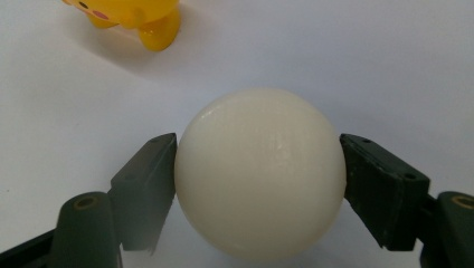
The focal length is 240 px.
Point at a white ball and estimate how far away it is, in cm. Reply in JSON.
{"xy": [261, 164], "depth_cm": 7.4}
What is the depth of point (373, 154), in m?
0.077
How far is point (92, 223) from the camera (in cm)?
5.5
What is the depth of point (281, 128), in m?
0.077
